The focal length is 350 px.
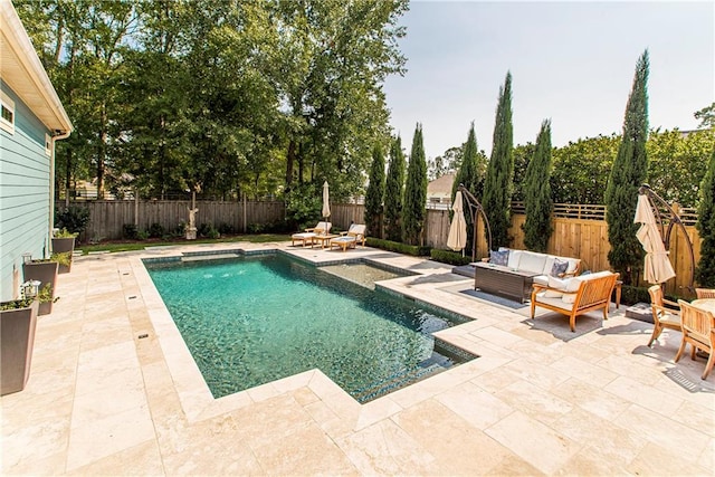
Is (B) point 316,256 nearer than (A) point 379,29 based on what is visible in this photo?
Yes

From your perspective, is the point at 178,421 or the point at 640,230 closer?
the point at 178,421

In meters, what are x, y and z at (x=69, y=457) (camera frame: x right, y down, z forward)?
(-2.07, 1.58, 2.50)

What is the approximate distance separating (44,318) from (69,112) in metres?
12.4

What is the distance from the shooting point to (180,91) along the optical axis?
47.7 ft

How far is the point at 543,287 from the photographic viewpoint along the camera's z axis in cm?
601

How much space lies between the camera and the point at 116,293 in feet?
22.5

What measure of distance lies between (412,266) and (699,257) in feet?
20.4

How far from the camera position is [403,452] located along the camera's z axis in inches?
103

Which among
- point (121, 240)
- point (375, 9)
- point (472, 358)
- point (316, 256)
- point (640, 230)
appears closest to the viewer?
point (472, 358)

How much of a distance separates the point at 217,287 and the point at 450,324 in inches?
220

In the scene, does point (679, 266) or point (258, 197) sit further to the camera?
point (258, 197)

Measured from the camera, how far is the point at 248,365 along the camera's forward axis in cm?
455

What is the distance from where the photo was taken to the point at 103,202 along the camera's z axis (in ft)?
46.0

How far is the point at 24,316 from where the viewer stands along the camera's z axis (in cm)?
327

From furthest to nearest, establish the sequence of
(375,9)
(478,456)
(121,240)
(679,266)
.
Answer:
1. (375,9)
2. (121,240)
3. (679,266)
4. (478,456)

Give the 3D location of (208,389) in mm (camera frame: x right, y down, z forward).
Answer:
(-1518, 1535, 3531)

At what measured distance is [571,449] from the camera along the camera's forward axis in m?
2.71

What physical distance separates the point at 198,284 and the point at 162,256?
3.42 meters

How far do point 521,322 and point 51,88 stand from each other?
832cm

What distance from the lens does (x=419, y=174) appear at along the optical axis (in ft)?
42.4

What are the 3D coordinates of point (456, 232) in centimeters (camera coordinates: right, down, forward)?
(281, -16, 985)

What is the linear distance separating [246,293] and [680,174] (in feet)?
35.6
